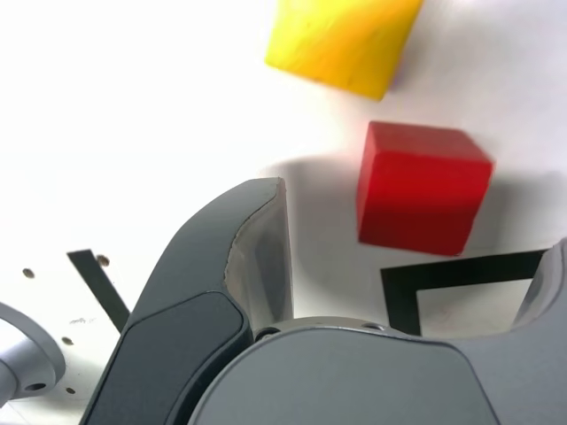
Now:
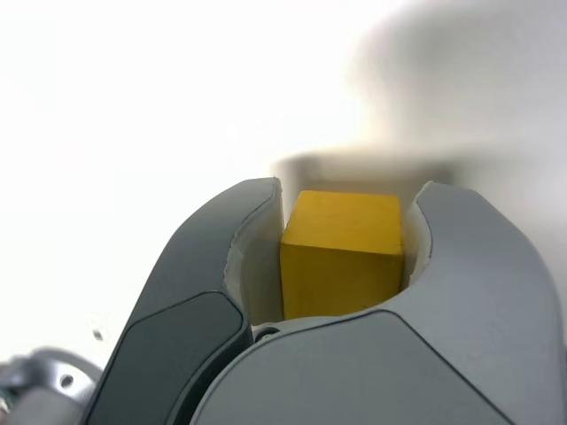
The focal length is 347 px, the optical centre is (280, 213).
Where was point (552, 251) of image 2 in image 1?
out of view
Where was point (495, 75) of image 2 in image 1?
out of view
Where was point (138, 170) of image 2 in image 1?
[80, 24]
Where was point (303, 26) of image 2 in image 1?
out of view
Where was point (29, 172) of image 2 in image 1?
out of view
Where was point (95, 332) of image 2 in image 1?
[26, 269]
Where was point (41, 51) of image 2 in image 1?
out of view
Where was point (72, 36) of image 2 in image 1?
out of view
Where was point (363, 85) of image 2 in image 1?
out of view
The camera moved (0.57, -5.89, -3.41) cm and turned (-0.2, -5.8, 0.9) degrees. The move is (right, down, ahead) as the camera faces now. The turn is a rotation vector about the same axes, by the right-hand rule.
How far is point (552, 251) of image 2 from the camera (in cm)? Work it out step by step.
In image 1: out of view, so can't triangulate
Depth: about 16.1 cm
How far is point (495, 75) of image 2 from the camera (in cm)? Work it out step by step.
In image 1: out of view, so can't triangulate
Depth: about 13.2 cm
